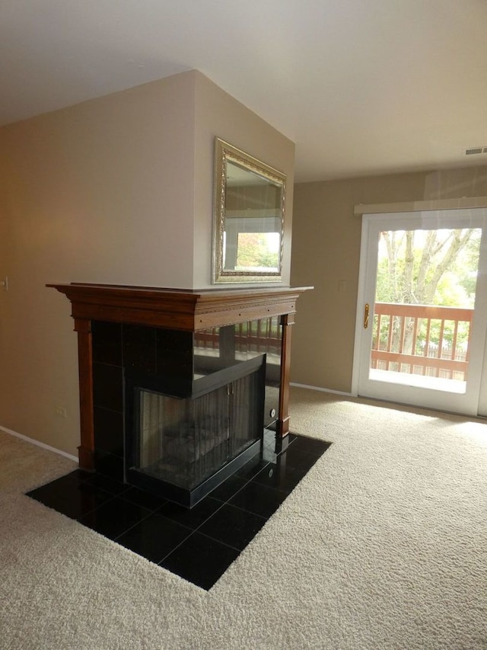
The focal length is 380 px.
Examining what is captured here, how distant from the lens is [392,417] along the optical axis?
355cm

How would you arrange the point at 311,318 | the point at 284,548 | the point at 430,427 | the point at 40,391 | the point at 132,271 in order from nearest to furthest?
1. the point at 284,548
2. the point at 132,271
3. the point at 40,391
4. the point at 430,427
5. the point at 311,318

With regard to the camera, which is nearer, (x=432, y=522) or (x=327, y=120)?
(x=432, y=522)

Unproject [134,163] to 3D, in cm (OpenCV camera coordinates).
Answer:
(-61, -90, 211)

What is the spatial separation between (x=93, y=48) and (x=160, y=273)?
42.0 inches

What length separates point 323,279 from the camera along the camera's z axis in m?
4.27

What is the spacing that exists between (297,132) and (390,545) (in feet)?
8.67

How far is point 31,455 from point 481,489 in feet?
10.0

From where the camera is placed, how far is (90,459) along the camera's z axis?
2.49 m

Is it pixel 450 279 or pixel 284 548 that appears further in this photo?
pixel 450 279

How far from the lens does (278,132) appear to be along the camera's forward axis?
8.78ft

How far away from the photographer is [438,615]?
4.97ft

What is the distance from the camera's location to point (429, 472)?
2.60 meters

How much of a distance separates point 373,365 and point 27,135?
3.70m

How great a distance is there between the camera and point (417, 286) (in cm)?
382

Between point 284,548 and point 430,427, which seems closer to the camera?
point 284,548

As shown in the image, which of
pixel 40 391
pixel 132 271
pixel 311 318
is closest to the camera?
pixel 132 271

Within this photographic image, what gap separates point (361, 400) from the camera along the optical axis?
4.07m

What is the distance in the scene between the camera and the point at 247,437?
9.18ft

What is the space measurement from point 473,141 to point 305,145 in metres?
1.25

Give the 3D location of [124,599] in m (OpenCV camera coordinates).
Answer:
(-0.48, 1.11, 1.54)

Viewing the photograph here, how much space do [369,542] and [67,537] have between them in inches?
59.5

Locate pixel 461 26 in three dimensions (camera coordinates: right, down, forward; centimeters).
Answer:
(90, -123, 155)
